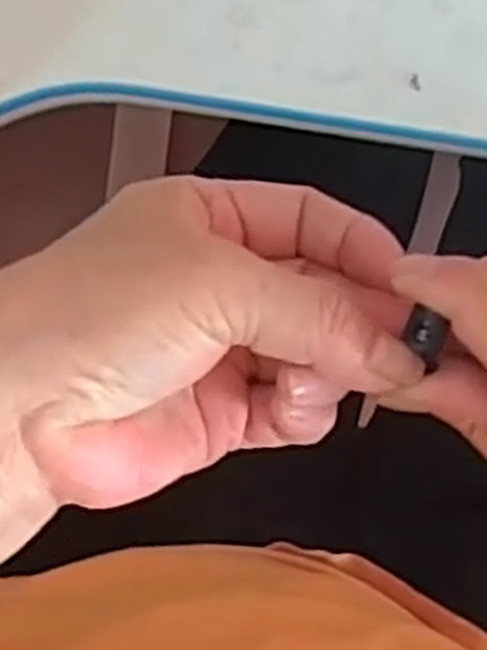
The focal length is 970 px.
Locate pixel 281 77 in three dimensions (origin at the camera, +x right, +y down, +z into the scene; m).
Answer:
(0.015, -0.095, 0.385)

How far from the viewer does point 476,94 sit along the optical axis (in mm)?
379

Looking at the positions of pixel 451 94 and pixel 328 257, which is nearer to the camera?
pixel 328 257

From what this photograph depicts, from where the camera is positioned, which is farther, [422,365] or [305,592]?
[305,592]

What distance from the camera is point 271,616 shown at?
33.9cm

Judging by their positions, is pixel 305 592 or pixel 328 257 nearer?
pixel 328 257

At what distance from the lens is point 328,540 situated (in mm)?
475

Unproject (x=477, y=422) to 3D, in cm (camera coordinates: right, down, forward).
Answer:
(5.9, 2.5, 24.0)

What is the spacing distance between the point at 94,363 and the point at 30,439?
0.024 metres

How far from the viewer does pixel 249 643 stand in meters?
0.321

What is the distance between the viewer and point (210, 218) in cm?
26.0

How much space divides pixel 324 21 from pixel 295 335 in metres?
0.196

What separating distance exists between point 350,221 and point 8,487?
113 mm

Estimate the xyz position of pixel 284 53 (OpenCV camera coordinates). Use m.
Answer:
(0.016, -0.104, 0.384)

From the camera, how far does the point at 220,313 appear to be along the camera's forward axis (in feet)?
0.722

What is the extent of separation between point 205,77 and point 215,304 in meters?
0.190

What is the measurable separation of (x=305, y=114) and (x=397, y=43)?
0.044 m

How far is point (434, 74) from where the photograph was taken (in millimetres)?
379

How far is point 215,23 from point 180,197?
0.150m

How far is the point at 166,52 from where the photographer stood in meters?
0.384

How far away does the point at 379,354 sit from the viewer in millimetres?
236
